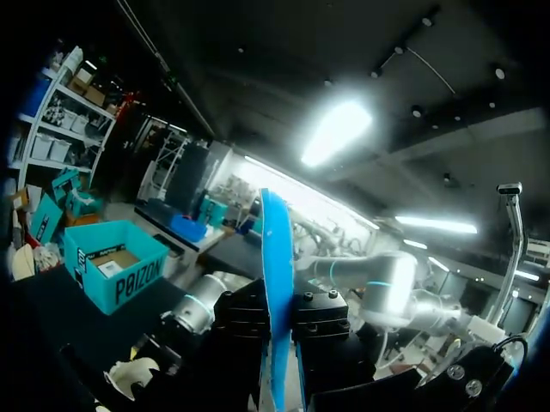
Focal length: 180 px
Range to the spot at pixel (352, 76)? 1.66 m.
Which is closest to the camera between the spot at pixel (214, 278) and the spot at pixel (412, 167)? The spot at pixel (214, 278).
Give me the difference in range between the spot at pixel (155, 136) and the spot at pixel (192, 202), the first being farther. 1.97 m.
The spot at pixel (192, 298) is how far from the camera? 0.42 m.
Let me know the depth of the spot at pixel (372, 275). 0.37 m.
